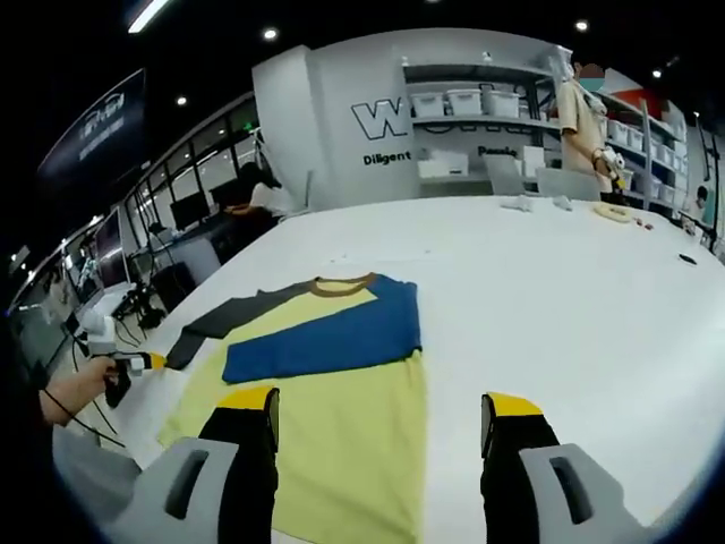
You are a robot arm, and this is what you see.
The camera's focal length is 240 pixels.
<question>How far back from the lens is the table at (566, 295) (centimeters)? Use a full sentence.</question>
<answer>The depth at the table at (566, 295) is 32.1 centimeters.</answer>
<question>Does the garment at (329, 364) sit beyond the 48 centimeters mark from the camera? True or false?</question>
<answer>False</answer>
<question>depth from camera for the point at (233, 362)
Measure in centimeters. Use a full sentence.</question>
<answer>From the lens, the point at (233, 362) is about 31.6 centimeters away.</answer>
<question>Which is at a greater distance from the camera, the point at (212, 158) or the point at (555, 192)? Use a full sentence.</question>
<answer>Of the point at (212, 158) and the point at (555, 192), the one farther from the camera is the point at (212, 158).</answer>
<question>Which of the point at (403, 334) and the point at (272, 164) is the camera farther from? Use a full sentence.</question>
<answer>Between the point at (272, 164) and the point at (403, 334), the one that lies farther from the camera is the point at (272, 164).</answer>
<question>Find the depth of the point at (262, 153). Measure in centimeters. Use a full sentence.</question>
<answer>The camera sees the point at (262, 153) at a depth of 213.6 centimeters.</answer>
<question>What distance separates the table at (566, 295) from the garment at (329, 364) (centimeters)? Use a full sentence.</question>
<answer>The 3D distance between the table at (566, 295) and the garment at (329, 364) comes to 40.4 centimeters.</answer>
